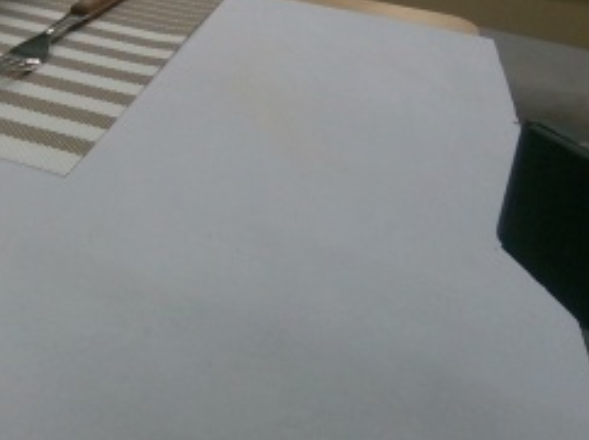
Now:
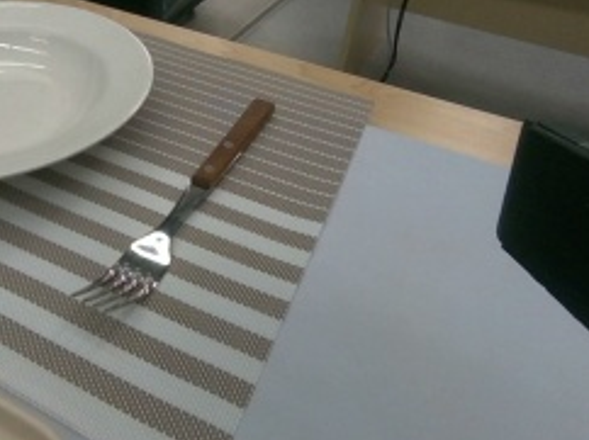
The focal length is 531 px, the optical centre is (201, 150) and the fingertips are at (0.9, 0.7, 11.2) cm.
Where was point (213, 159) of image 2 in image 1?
out of view
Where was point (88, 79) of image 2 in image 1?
out of view
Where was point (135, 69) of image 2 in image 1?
out of view
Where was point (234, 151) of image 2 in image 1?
out of view
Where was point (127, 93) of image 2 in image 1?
out of view
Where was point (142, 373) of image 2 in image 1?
[18, 114]
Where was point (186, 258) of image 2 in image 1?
[63, 56]
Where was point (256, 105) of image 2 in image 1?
out of view
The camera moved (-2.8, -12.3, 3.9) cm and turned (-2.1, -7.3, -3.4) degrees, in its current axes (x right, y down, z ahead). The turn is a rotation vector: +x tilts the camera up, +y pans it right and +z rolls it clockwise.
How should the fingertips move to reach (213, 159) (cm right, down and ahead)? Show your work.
Match in image 1: out of view, so can't triangulate
Estimated depth: about 31.4 cm
Right of the camera = (x - centre x) * depth / focal length = (213 - 201) * 31.4 / 531 = 0.7 cm
Down from the camera = (y - centre y) * depth / focal length = (159 - 150) * 31.4 / 531 = 0.5 cm
Offset = (right, down, depth) - fingertips = (0.7, 0.5, 31.4) - (0.9, 0.7, 11.2) = (-0.2, -0.2, 20.2) cm
Between the fingers? no
